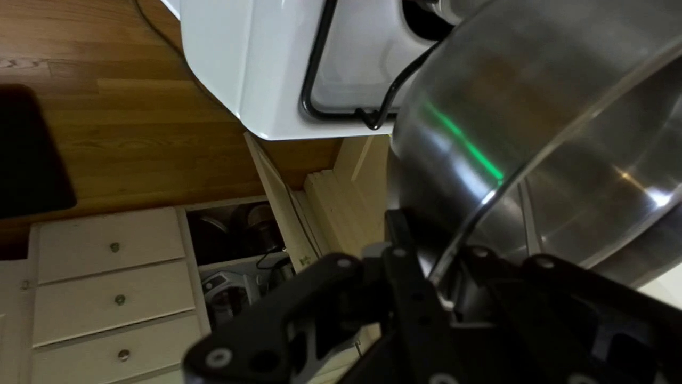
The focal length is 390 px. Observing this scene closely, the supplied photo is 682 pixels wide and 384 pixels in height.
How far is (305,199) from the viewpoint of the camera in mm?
1741

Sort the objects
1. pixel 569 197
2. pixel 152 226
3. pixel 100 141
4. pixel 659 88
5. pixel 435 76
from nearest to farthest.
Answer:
pixel 435 76, pixel 659 88, pixel 569 197, pixel 100 141, pixel 152 226

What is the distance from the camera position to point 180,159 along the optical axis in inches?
60.89

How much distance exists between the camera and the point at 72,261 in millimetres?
1373

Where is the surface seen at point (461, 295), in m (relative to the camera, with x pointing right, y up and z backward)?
(0.038, -0.033, -0.127)

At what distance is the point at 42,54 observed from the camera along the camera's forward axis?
1075 millimetres

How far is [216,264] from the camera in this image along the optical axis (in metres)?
1.568

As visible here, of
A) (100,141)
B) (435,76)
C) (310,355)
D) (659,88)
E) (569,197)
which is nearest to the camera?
(310,355)

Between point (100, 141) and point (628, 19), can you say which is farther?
point (100, 141)

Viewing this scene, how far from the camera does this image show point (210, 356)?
0.083 meters

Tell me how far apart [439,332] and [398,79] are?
22.4cm

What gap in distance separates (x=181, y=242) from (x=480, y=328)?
1.629m

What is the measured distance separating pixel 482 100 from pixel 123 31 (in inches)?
50.64

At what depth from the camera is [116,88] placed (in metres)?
1.234

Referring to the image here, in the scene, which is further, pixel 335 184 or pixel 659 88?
pixel 335 184

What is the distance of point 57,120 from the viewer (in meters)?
1.224

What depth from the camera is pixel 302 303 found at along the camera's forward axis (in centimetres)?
10.0

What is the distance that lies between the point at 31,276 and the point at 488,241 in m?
1.579

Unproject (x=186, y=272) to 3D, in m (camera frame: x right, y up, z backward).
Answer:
(-0.598, -0.298, -1.480)

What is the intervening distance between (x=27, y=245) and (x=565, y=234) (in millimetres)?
1849

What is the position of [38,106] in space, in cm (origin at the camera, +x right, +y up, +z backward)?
(-91.3, 25.9, -117.0)

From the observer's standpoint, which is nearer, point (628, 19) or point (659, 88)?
point (628, 19)

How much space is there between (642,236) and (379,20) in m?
0.216
